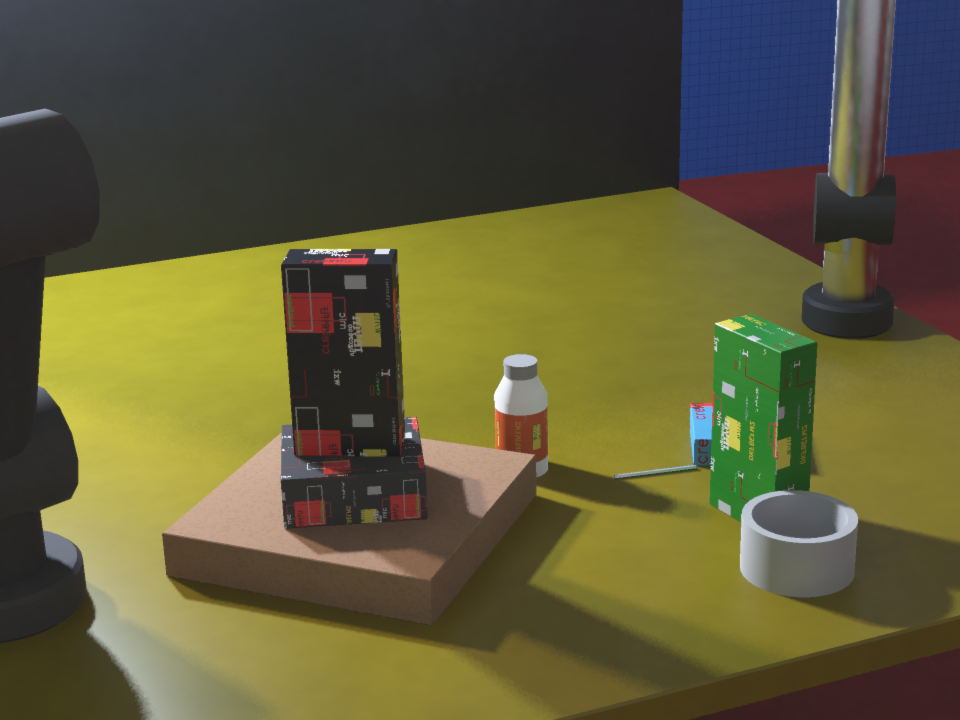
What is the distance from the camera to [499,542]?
1.446 m

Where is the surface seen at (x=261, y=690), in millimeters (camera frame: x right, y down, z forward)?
(-158, 239, 1246)

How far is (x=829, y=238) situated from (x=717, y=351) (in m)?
0.446

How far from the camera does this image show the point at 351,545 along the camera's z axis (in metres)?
1.363

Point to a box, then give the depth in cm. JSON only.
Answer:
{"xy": [356, 554], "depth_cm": 134.9}

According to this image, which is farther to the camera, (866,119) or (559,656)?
(866,119)

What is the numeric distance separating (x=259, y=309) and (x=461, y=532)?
2.224 feet

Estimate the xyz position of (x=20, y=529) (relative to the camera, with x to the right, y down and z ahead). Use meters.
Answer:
(-0.352, 0.130, 1.319)

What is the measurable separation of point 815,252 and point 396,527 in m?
2.754

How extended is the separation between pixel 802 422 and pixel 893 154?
3.475m

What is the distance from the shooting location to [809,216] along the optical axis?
423.8cm

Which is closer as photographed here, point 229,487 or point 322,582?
point 322,582

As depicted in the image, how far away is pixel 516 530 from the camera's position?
4.806 ft

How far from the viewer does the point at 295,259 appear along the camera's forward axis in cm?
136.3

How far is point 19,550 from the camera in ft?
4.338

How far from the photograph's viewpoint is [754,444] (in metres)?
1.428

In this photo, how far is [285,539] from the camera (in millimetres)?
1375

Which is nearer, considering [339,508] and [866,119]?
[339,508]
